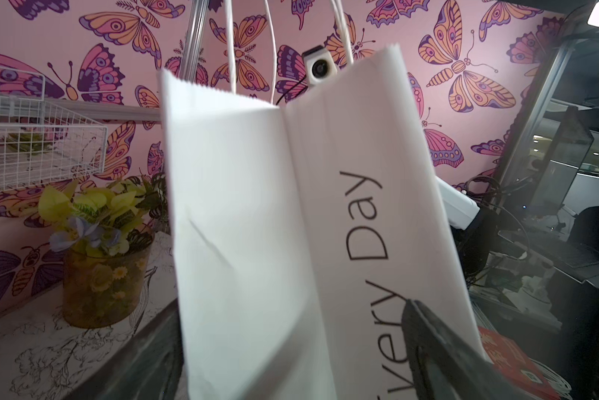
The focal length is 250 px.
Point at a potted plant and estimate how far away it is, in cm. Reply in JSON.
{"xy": [103, 236], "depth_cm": 48.7}
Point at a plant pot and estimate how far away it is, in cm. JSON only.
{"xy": [103, 282], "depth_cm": 50.7}
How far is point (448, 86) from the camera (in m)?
0.700
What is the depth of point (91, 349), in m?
0.484
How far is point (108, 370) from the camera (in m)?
0.061
